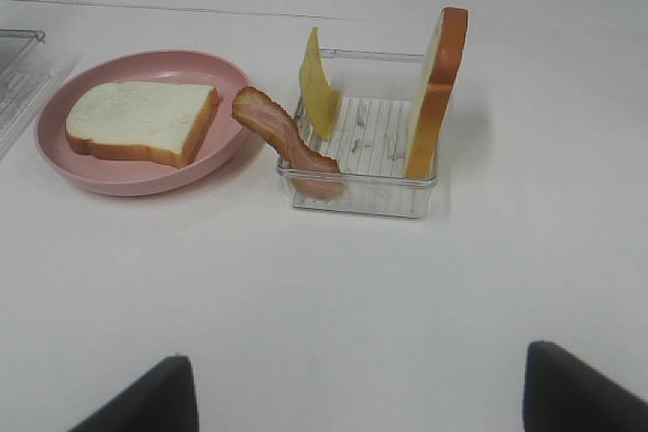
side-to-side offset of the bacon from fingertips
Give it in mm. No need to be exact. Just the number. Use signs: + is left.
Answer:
+71
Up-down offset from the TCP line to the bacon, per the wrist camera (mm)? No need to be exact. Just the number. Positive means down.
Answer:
-14
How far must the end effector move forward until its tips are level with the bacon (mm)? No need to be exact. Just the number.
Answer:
357
